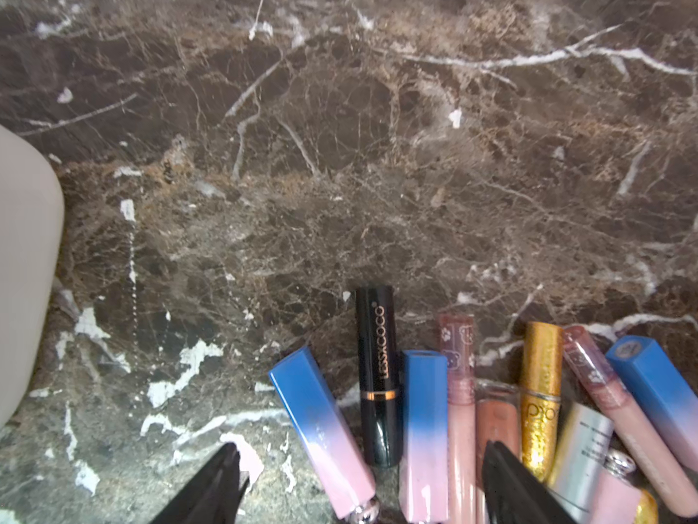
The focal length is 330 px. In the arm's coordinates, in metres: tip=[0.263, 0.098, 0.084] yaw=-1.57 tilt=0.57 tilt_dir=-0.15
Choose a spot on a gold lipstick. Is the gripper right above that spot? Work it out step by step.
Gold lipstick: pixel (540, 379)
Spot straight below the gripper: (349, 365)
Error right in the image ≈ 0.099 m
Error up in the image ≈ -0.006 m
Image right, in the arm's axes = (cos(yaw), sin(yaw)) = (cos(-1.57), sin(-1.57)) = (0.001, -1.000)
Image up, in the arm's axes = (-sin(yaw), cos(yaw)) = (1.000, 0.001)
Move = error right × image right + error up × image up = 0.099 × (0.001, -1.000) + (-0.006) × (1.000, 0.001) = (-0.006, -0.099) m
New position = tip + move = (0.263, 0.098) + (-0.006, -0.099) = (0.257, -0.001) m
Length of the move = √((-0.006)² + (-0.099)²) = 0.099 m
Lined up (within 0.02 m)? 0.099 ≥ 0.02, so no
